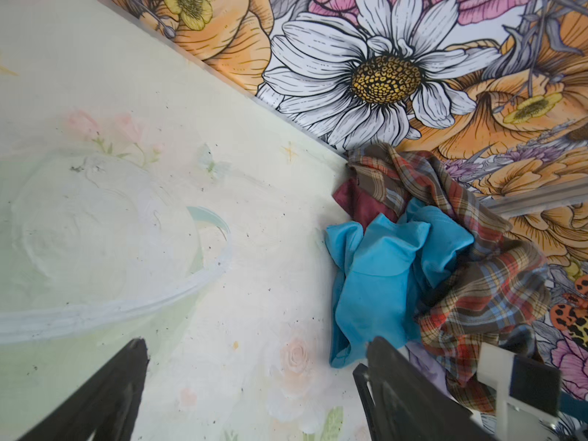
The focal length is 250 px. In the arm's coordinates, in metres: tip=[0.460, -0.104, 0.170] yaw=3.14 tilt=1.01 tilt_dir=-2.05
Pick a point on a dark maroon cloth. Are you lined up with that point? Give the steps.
Dark maroon cloth: pixel (365, 202)
Where the gripper would land if it went straight down: (148, 338)
Gap right in the image ≈ 0.306 m
Gap up in the image ≈ 0.180 m
Image right, in the arm's axes = (cos(yaw), sin(yaw)) = (cos(3.14), sin(3.14)) = (-1.000, 0.002)
Image up, in the arm's axes = (-sin(yaw), cos(yaw)) = (-0.002, -1.000)
Move = gap right * image right + gap up * image up = 0.306 * (-1.000, 0.002) + 0.180 * (-0.002, -1.000) = (-0.306, -0.179) m
Goal = tip + move = (0.460, -0.104) + (-0.306, -0.179) = (0.154, -0.283) m
Length of the move = sqrt((-0.306)^2 + (-0.179)^2) = 0.355 m
Lined up (within 0.02 m)? 0.355 >= 0.02, so no
